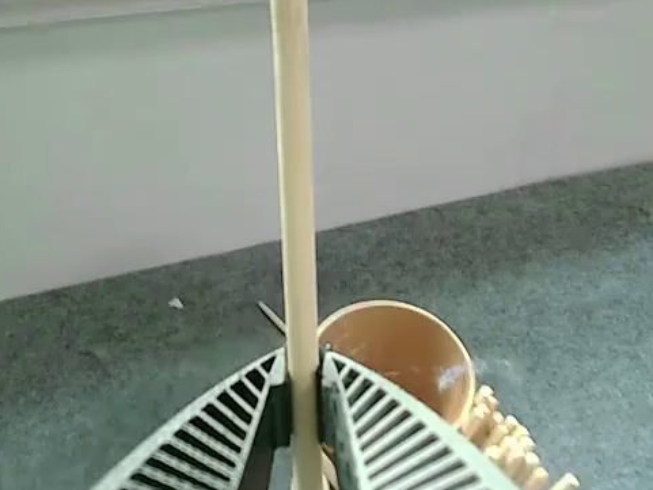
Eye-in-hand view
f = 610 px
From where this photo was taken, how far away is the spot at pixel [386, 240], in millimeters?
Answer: Its depth is about 579 mm.
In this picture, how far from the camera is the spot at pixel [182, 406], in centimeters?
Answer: Depth: 44.3 cm.
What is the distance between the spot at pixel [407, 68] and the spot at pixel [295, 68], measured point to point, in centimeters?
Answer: Just about 40.0 cm.
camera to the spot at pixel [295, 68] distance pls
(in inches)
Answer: I'd say 4.4 in.
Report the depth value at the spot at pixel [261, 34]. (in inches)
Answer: Looks like 16.7 in.
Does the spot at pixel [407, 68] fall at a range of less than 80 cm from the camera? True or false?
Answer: True.
